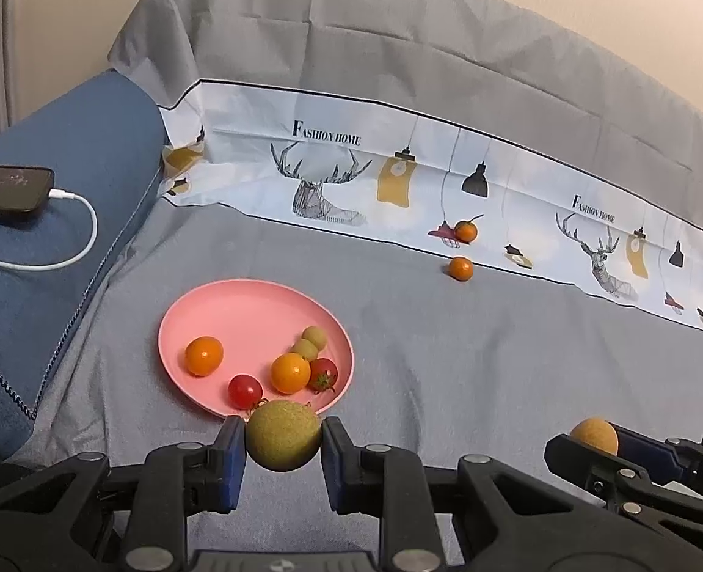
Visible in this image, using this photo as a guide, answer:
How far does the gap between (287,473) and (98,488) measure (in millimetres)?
309

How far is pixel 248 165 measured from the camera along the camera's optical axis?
2.532ft

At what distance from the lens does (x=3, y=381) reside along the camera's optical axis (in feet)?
0.79

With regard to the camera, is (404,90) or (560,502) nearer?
(560,502)

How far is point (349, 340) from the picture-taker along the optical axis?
1.578 ft

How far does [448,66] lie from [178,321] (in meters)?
0.64

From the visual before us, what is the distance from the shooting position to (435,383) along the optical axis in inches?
19.62

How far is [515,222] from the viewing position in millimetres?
874

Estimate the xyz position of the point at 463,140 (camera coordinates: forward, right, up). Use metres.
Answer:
(0.817, 0.217, 0.274)

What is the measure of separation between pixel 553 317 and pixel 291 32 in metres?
0.63

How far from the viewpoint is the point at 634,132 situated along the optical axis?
2.758ft

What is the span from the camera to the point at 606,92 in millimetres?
802

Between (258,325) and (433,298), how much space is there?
0.853ft

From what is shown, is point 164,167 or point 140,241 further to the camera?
point 164,167

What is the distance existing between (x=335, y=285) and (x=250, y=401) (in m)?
0.24

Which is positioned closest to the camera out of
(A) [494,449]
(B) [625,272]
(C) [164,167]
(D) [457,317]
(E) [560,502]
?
(E) [560,502]

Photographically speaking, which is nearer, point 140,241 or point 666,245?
point 140,241

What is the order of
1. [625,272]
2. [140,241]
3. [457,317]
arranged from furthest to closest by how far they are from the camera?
[625,272] > [457,317] > [140,241]

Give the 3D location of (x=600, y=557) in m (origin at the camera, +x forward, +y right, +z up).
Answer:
(0.055, 0.042, -0.042)

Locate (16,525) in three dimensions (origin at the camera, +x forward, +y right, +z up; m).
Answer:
(0.052, -0.054, -0.039)

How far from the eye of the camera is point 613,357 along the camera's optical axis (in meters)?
0.64

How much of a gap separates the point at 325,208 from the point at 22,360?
21.51 inches

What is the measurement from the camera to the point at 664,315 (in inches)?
32.29
